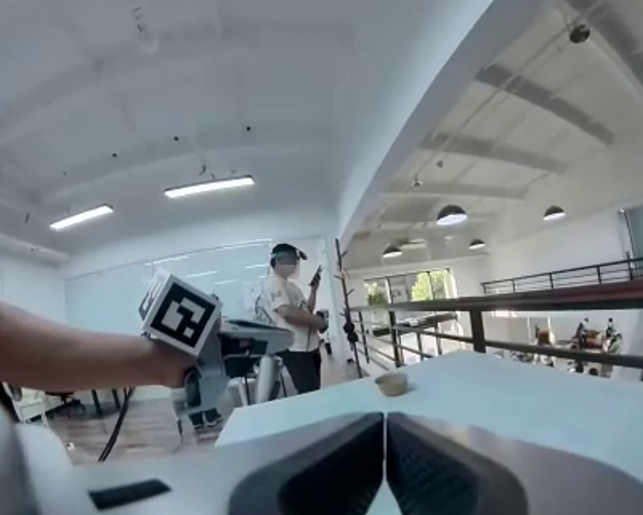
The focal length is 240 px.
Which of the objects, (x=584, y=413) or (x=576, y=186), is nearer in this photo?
(x=584, y=413)

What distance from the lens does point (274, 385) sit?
66.26 inches

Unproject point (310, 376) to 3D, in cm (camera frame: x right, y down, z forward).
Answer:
(-10.6, 82.8, 160.5)

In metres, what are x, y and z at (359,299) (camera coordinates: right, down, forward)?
(0.880, 0.968, 5.547)

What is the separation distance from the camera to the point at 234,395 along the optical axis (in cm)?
315.2

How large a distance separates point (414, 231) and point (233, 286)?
429.8cm

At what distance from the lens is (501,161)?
386.4 cm

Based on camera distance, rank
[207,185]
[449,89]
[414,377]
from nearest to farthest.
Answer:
[414,377]
[449,89]
[207,185]

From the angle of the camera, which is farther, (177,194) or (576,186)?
(576,186)

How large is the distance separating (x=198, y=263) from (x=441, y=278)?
207.97 inches

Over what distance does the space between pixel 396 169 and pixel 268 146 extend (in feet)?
7.340

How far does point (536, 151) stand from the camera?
12.226 ft

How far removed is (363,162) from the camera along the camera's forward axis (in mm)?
2375

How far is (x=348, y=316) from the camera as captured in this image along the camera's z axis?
2252mm

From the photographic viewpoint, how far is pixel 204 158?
11.757 ft

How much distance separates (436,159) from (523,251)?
3678 mm

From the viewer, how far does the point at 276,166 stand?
13.418 feet

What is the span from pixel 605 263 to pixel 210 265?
7977mm

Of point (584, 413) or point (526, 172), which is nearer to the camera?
point (584, 413)

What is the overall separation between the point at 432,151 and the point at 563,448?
458.3 cm

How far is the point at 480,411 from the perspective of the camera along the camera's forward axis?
0.416m

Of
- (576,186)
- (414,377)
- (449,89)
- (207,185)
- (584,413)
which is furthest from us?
(576,186)

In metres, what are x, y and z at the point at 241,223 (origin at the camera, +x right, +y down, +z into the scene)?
(-1.363, -0.580, 4.225)
